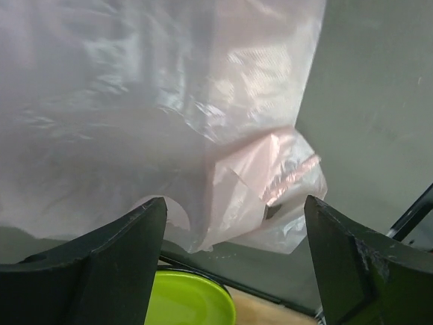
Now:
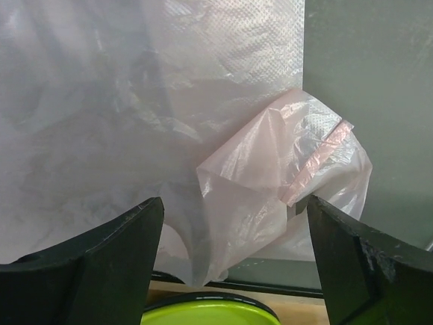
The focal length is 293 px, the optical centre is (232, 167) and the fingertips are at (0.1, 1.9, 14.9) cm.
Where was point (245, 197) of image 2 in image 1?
[241, 192]
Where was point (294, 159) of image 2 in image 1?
[279, 173]
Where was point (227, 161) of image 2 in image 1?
[239, 162]
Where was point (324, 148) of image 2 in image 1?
[300, 170]
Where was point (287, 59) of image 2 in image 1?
[290, 106]
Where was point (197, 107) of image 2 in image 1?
[225, 122]
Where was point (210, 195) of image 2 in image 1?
[219, 185]
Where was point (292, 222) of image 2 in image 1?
[264, 220]
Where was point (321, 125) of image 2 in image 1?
[301, 154]
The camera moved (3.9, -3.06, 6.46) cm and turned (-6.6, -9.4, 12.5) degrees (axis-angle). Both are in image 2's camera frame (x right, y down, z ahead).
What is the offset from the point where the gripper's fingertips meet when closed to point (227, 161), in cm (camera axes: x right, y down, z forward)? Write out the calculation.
In image 1: (239, 162)
Lens distortion: small
Without the rotation = (239, 162) rotated by (6.6, 9.4, -12.5) degrees = (283, 121)
Parallax in x = 283 - 227 = 56 px
Pixels from centre = 283 - 232 = 51 px
Depth = (focal length * move right - pixels from centre * move ahead) / parallax = (293 * 3.9 - 51 * 6.46) / 56 = (1142.7 - 329.46) / 56 = 813.24 / 56 = 14.5 cm
Right of the camera = (x - centre x) * depth / focal length = (227 - 232) * 14.5 / 293 = -0.2 cm
Down from the camera = (y - centre y) * depth / focal length = (161 - 167) * 14.5 / 293 = -0.3 cm
Offset = (right, down, depth) - fingertips = (-0.2, -0.3, 14.5) - (0.1, 1.9, 14.9) = (-0.3, -2.2, -0.4) cm
Between the fingers? maybe
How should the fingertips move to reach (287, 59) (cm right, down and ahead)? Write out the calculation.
In image 1: (290, 106)
Lens distortion: small
Without the rotation = (290, 106) rotated by (6.6, 9.4, -12.5) degrees = (325, 49)
Parallax in x = 325 - 287 = 38 px
Pixels from centre = 325 - 232 = 93 px
Depth = (focal length * move right - pixels from centre * move ahead) / parallax = (293 * 3.9 - 93 * 6.46) / 38 = (1142.7 - 600.78) / 38 = 541.92 / 38 = 14.3 cm
Right of the camera = (x - centre x) * depth / focal length = (287 - 232) * 14.3 / 293 = 2.7 cm
Down from the camera = (y - centre y) * depth / focal length = (59 - 167) * 14.3 / 293 = -5.3 cm
Offset = (right, down, depth) - fingertips = (2.7, -5.3, 14.3) - (0.1, 1.9, 14.9) = (2.6, -7.2, -0.6) cm
Between the fingers? no
